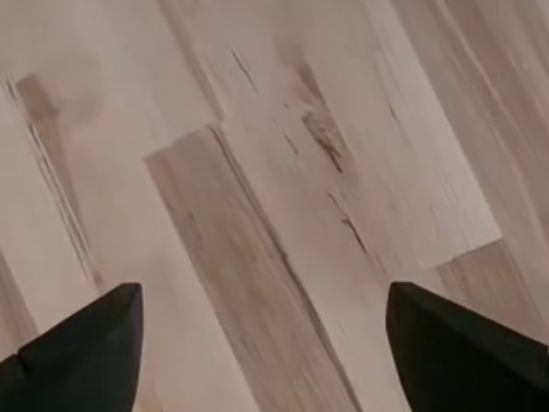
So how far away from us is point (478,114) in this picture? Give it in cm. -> Roughly 24.5 cm
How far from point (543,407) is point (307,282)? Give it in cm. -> Roughly 18.8 cm
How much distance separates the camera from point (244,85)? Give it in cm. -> Roughly 25.2 cm
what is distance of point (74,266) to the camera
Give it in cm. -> Roughly 26.0 cm
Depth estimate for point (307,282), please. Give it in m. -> Roughly 0.252 m
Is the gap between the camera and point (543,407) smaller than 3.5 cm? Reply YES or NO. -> NO
